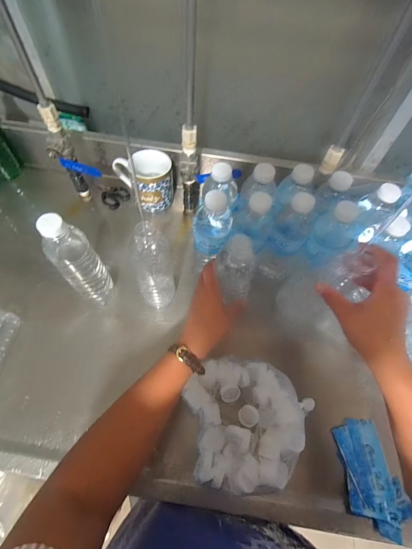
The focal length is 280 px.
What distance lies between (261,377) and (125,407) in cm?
22.8

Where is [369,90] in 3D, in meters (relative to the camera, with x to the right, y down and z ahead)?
(0.309, -0.347, 0.531)

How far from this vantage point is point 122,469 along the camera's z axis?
30.6 cm

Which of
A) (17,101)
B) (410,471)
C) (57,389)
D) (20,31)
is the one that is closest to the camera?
(410,471)

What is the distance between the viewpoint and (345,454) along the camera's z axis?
43.0cm

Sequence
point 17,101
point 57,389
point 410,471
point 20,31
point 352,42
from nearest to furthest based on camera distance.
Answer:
1. point 410,471
2. point 57,389
3. point 20,31
4. point 352,42
5. point 17,101

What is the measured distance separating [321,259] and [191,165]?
28.6 centimetres

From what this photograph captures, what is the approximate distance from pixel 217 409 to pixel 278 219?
322 mm

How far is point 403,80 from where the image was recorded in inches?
19.02

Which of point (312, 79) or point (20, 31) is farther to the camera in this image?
point (312, 79)

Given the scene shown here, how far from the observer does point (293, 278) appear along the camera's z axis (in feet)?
1.629

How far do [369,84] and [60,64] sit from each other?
0.607 meters

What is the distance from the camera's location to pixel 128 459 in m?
0.312

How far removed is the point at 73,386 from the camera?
18.80 inches

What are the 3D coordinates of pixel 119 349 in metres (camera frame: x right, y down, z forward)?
(-0.158, 0.138, 0.515)

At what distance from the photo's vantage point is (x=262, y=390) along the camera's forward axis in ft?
1.492

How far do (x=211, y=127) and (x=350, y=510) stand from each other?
0.721m

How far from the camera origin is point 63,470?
288mm

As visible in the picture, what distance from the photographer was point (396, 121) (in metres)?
0.514

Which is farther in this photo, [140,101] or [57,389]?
[140,101]

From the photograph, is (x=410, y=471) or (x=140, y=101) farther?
(x=140, y=101)

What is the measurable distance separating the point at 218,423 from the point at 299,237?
325 millimetres

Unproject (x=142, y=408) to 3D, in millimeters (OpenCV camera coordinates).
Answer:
(-75, 159, 333)
